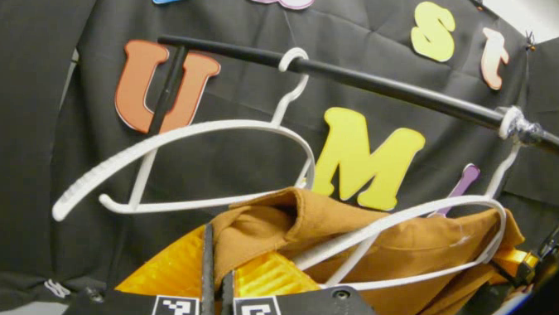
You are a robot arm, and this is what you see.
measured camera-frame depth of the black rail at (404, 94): 21 centimetres
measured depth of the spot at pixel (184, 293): 8 centimetres
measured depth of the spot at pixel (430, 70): 68 centimetres
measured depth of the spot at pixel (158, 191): 71 centimetres
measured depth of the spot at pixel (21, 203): 54 centimetres
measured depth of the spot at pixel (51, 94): 55 centimetres
